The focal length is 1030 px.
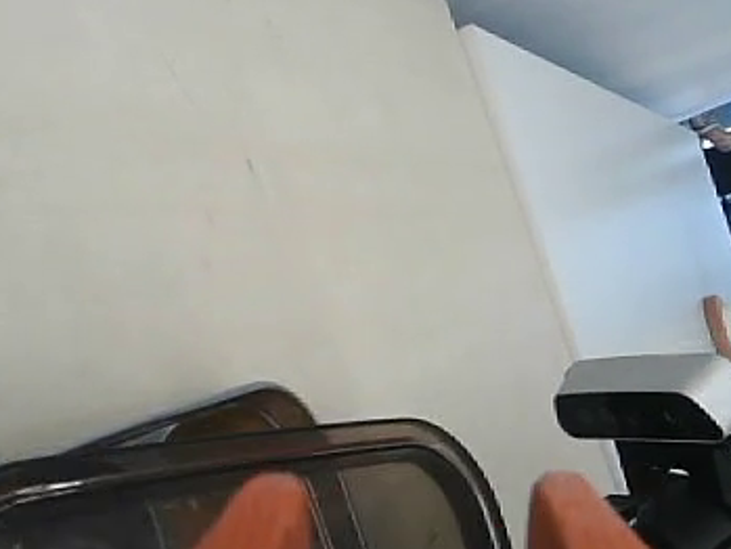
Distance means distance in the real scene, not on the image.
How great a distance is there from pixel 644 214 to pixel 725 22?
0.364 m

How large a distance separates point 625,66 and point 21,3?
4.470 feet

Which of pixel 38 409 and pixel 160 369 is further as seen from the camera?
pixel 160 369

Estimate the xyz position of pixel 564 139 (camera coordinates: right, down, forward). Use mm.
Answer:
(228, -155, 1172)

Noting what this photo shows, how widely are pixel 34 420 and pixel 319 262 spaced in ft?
0.786

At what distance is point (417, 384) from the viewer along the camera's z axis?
0.632m

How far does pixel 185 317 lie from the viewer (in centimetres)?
45.4

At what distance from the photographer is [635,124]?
1655 mm

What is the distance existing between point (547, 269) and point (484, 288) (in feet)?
0.588

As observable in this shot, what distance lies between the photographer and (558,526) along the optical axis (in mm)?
100

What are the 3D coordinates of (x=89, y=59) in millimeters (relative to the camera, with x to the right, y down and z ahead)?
(-120, -94, 458)

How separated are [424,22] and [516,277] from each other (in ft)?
0.775

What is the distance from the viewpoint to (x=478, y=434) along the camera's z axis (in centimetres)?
68.8

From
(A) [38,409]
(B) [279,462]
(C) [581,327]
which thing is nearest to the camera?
(B) [279,462]

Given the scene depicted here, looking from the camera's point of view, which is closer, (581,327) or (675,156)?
(581,327)

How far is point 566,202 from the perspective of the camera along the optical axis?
1.086 metres

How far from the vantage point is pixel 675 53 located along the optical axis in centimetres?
168.2

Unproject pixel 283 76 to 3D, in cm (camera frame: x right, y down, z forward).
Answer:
(-4.9, -11.8, 61.8)

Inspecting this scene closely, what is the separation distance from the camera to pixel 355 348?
1.898 ft

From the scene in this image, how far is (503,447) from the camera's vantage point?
721 millimetres

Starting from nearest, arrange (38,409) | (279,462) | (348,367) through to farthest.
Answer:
(279,462), (38,409), (348,367)

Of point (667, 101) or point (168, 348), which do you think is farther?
point (667, 101)

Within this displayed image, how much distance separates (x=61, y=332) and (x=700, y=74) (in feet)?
5.728
